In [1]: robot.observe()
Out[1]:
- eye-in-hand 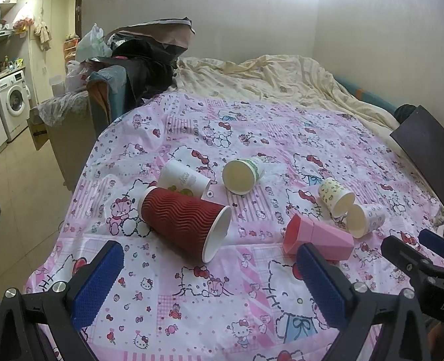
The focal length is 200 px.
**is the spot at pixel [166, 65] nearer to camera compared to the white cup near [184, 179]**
no

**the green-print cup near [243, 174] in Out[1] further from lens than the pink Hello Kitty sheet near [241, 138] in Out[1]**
no

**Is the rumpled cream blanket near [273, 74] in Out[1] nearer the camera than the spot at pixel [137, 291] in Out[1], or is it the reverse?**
The spot at pixel [137, 291] in Out[1] is closer.

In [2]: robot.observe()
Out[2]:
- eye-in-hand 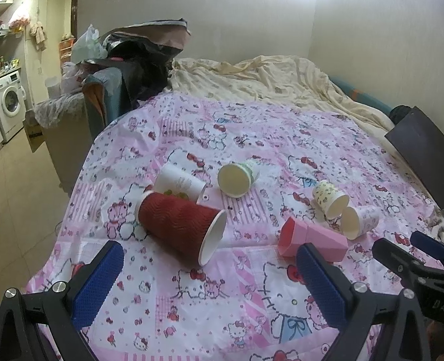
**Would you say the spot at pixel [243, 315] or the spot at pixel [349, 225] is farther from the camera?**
I'd go with the spot at pixel [349, 225].

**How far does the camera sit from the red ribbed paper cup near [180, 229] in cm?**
Depth: 26.1 cm.

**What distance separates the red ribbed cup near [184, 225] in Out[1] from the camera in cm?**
Estimated at 25.7 cm.

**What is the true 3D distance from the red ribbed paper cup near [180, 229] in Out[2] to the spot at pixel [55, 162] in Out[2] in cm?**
That's roughly 88.4 cm.

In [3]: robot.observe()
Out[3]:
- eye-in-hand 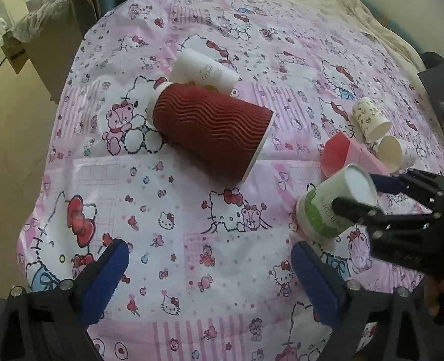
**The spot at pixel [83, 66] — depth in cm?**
Estimated at 25.7 cm.

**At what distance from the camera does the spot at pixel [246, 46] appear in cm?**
Estimated at 36.7 cm.

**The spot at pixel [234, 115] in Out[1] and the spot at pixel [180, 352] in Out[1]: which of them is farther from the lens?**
The spot at pixel [234, 115] in Out[1] is further.

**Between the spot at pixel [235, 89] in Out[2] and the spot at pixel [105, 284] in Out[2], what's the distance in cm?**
Looks like 117.1 cm.

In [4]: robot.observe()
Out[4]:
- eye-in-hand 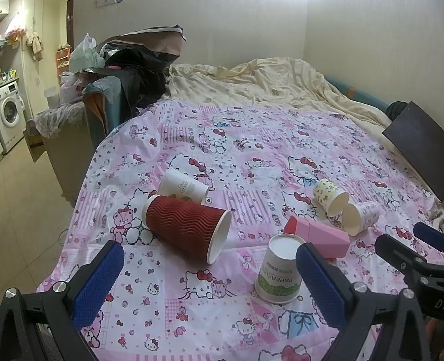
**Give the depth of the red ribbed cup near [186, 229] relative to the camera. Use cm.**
Close to 27.1 cm.

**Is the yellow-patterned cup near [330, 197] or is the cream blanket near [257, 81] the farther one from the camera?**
The cream blanket is further.

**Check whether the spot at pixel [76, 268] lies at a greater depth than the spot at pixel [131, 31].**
no

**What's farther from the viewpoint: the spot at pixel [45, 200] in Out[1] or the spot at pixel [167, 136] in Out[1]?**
The spot at pixel [45, 200] in Out[1], by depth.

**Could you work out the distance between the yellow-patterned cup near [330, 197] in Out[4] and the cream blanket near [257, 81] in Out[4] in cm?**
Somewhere around 123.1 cm.

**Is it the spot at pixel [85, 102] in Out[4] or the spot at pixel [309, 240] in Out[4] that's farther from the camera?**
The spot at pixel [85, 102] in Out[4], by depth.

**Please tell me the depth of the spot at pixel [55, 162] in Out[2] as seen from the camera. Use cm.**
Looks like 73.3 cm.

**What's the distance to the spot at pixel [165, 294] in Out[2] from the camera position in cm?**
Depth: 23.0 cm.

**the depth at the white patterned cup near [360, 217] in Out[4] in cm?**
33.2 cm from the camera.

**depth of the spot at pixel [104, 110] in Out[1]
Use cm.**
Depth: 46.8 cm.

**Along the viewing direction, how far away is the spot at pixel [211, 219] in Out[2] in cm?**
About 25.8 cm.

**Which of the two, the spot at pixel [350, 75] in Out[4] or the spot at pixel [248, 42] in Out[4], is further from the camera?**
That's the spot at pixel [248, 42] in Out[4].

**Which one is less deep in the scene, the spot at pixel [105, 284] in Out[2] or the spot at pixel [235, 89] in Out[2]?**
The spot at pixel [105, 284] in Out[2].

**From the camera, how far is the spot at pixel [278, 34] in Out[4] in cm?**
Estimated at 142.2 cm.

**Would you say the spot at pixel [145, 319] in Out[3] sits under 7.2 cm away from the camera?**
no

